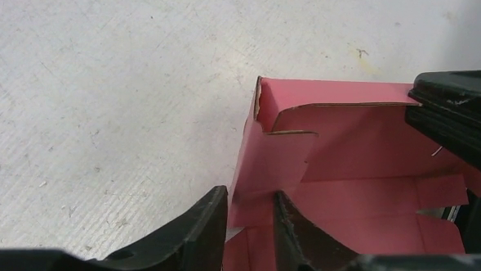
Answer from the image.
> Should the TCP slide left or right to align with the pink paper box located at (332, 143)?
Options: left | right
right
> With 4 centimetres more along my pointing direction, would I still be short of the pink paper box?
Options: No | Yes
No
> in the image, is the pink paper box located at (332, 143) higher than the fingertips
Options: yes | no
yes
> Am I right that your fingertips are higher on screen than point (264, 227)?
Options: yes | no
yes
